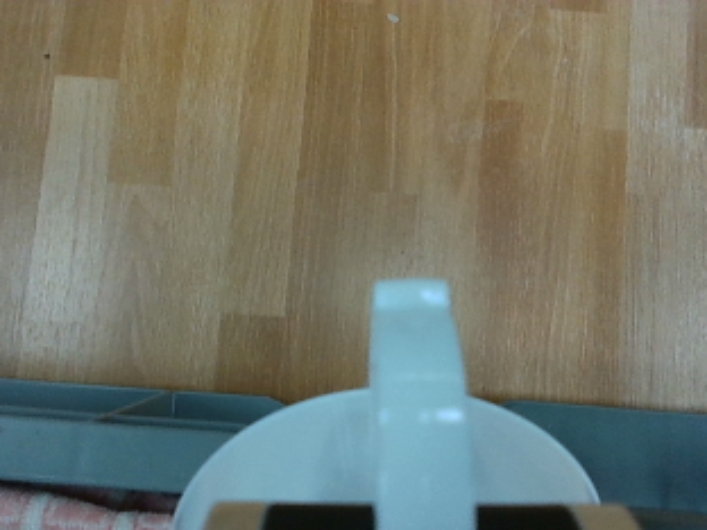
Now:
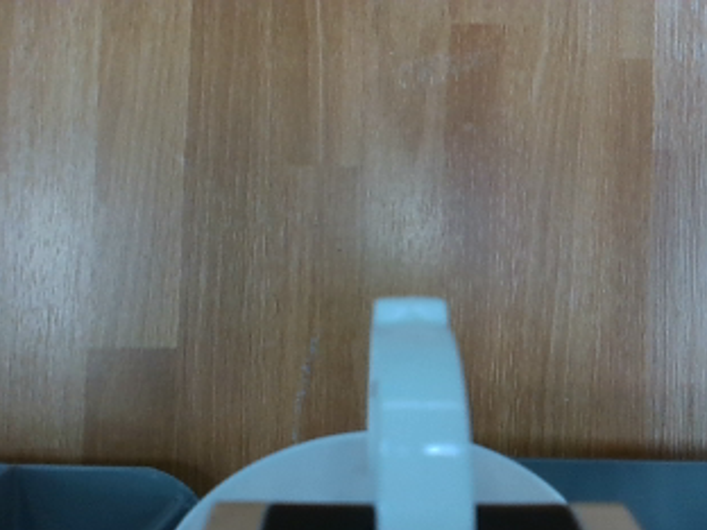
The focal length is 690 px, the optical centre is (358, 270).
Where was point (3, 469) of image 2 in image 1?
[161, 393]
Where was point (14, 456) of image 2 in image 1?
[163, 389]
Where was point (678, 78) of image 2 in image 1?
[644, 144]
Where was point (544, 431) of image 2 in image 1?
[546, 391]
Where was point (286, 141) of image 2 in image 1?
[368, 174]
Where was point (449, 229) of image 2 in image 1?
[481, 242]
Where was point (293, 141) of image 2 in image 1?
[373, 175]
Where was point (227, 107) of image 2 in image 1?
[328, 149]
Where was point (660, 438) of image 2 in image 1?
[629, 400]
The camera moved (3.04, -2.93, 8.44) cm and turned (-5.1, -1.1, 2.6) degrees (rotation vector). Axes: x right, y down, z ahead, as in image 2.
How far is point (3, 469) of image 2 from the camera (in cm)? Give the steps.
Match in image 1: (161, 393)
Lens distortion: small
With the camera's turn undone = (161, 393) rotated by (5.1, 1.1, -2.6) degrees = (182, 338)
Disparity in x = 182 − 3 = 179 px
Pixels from centre = 182 − 358 = -176 px
Depth = (focal length × move right − pixels from centre × move ahead) ÷ disparity = (690 × 3.04 − (-176) × 8.44) ÷ 179 = (2097.6 − (-1485.44)) ÷ 179 = 3583.04 ÷ 179 = 20.0 cm
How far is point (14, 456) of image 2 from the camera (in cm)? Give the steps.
Match in image 1: (163, 389)
Lens distortion: small
With the camera's turn undone = (163, 389) rotated by (5.1, 1.1, -2.6) degrees = (184, 334)
Disparity in x = 184 − 14 = 170 px
Pixels from centre = 184 − 358 = -174 px
Depth = (focal length × move right − pixels from centre × move ahead) ÷ disparity = (690 × 3.04 − (-174) × 8.44) ÷ 170 = (2097.6 − (-1468.56)) ÷ 170 = 3566.16 ÷ 170 = 21.0 cm
